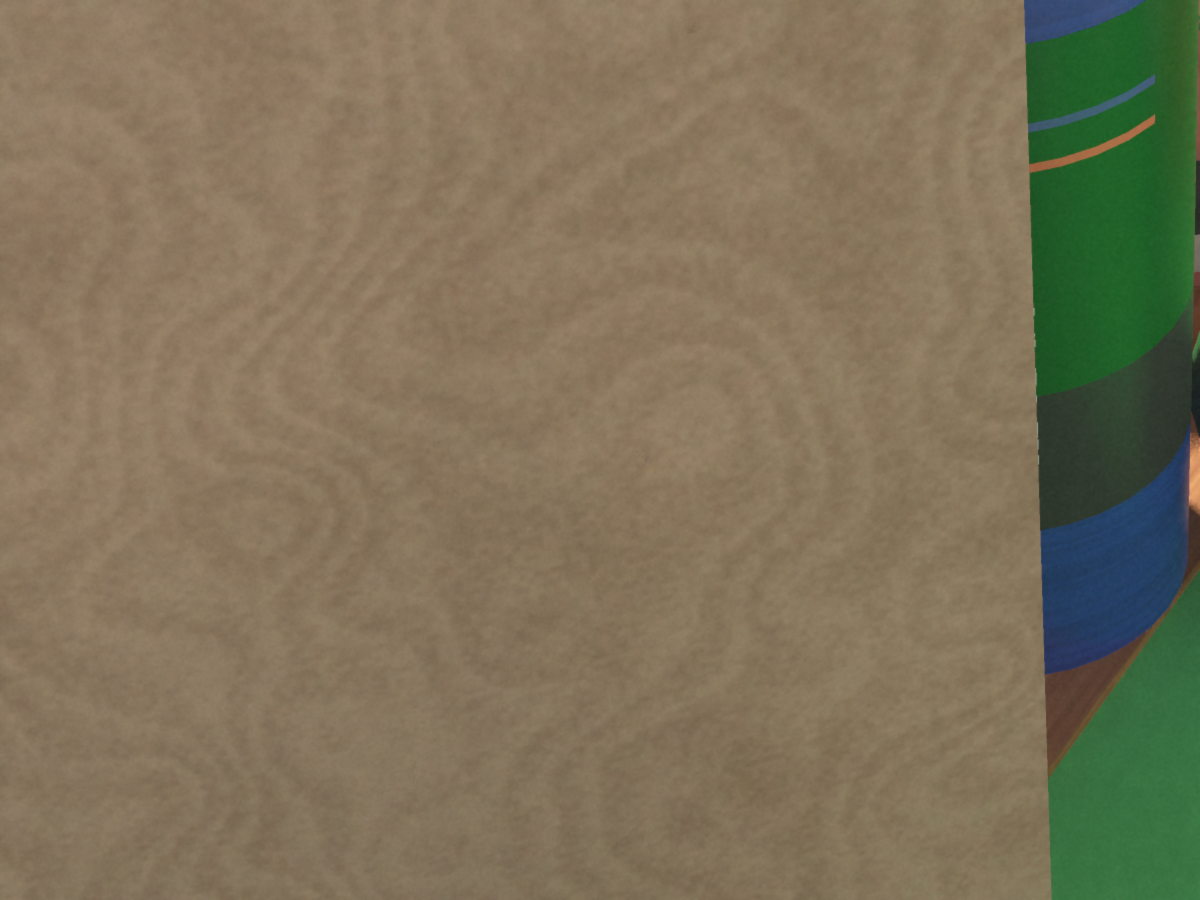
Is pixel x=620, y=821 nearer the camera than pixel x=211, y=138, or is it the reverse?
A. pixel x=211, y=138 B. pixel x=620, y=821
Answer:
A. pixel x=211, y=138
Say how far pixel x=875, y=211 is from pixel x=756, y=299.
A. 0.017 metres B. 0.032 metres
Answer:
A. 0.017 metres
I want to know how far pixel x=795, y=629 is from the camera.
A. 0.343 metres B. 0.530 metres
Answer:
A. 0.343 metres
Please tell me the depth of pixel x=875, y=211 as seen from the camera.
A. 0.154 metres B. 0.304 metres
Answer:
B. 0.304 metres
